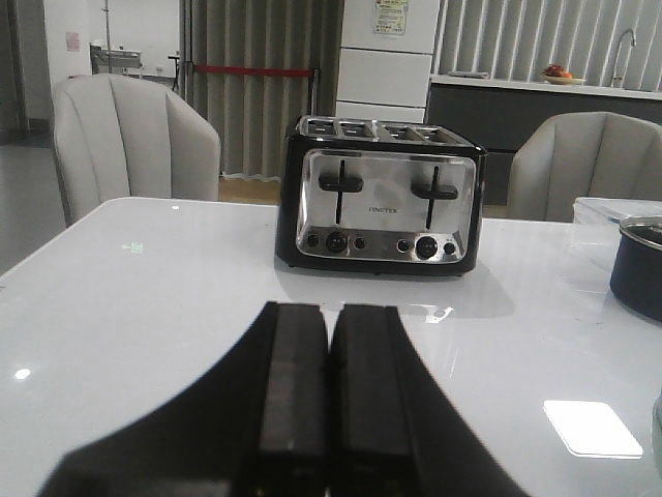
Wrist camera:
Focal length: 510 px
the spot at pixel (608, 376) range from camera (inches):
19.0
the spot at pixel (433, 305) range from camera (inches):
23.5
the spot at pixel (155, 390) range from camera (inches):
16.2
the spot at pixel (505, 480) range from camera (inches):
2.6
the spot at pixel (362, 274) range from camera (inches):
26.2
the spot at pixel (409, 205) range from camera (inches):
25.1
